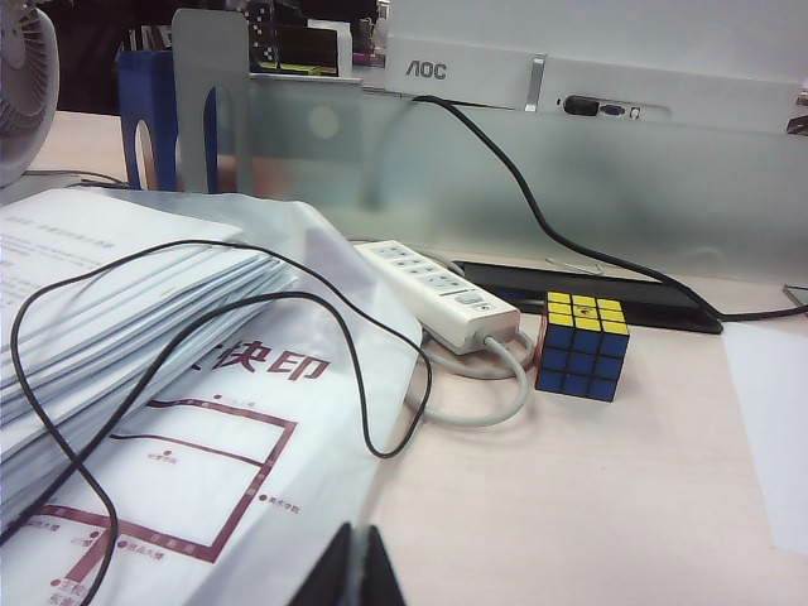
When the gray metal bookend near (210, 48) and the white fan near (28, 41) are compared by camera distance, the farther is the white fan.
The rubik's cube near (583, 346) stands fifty-seven millimetres high.
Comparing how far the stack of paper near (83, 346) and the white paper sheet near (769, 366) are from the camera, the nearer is the stack of paper.
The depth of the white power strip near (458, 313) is four hundred forty-five millimetres.
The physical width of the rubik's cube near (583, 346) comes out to fifty-seven millimetres.
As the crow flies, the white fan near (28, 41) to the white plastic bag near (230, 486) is five hundred ninety-three millimetres.
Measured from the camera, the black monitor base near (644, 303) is five hundred sixty-three millimetres away.
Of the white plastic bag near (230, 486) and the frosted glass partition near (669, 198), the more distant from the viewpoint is the frosted glass partition.
